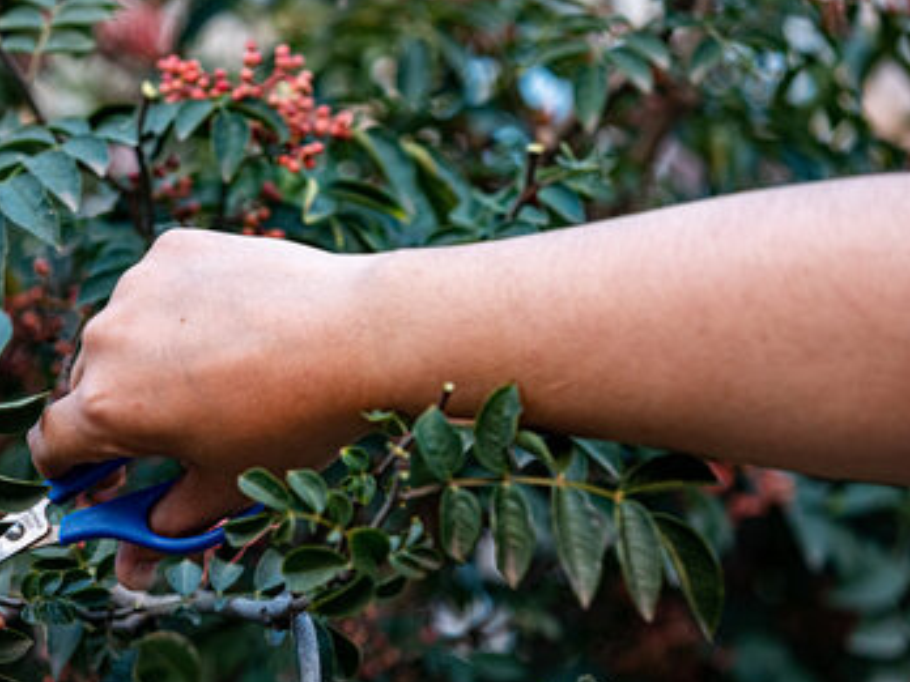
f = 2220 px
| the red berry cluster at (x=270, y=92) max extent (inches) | 3 |
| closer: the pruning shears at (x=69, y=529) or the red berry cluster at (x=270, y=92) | pruning shears |
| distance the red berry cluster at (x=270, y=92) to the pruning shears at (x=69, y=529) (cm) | 27 |
